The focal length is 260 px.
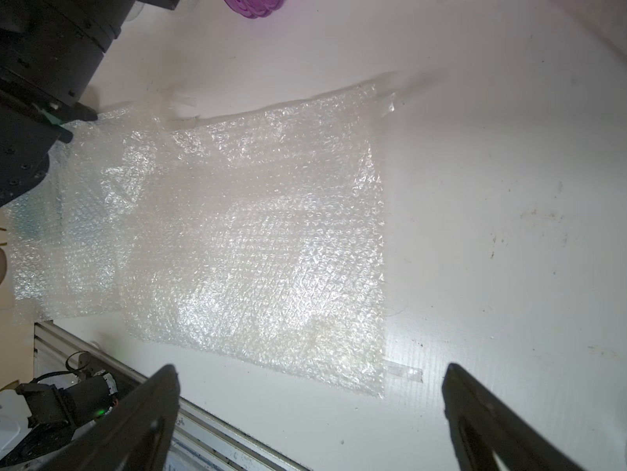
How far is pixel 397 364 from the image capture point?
268 millimetres

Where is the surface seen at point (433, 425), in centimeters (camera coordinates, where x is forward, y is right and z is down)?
(25.8, 11.3, 16.8)

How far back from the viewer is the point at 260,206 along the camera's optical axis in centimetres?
32.1

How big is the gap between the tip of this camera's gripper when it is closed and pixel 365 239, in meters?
0.193

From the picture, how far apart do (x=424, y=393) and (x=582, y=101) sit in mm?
262

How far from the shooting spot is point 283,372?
31.8 centimetres

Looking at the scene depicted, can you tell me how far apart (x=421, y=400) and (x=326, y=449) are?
125mm

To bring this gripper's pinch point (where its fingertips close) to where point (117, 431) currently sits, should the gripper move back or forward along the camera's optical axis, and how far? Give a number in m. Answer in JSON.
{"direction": "back", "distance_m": 0.029}

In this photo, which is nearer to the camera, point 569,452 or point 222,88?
point 569,452

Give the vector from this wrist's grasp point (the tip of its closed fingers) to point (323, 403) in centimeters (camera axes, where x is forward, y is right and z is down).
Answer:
(20.4, 1.4, 12.7)

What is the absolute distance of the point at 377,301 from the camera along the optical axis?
0.273 m

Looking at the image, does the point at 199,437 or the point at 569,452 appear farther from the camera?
the point at 199,437

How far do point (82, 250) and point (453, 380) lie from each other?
584 millimetres

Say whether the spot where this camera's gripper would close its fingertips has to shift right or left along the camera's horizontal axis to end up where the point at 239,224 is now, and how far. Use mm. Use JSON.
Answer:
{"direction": "left", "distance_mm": 92}

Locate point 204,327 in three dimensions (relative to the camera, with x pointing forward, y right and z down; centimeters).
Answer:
(36.5, -15.3, 12.0)

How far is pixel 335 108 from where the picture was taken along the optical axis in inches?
11.08

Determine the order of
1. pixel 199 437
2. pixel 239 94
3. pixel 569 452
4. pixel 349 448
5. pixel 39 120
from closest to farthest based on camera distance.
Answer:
pixel 39 120 → pixel 569 452 → pixel 349 448 → pixel 239 94 → pixel 199 437

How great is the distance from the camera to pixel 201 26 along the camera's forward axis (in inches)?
13.95

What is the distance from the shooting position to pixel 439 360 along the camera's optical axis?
25.4 centimetres

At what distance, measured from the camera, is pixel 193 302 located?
1.214 feet

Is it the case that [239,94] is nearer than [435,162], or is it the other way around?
[435,162]

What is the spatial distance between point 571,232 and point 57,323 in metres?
0.862

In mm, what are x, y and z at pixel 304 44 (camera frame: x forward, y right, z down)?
(295, -11, -201)

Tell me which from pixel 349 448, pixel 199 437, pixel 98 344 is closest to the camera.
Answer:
pixel 349 448

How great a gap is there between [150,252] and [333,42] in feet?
1.211

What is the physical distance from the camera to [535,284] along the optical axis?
0.737 feet
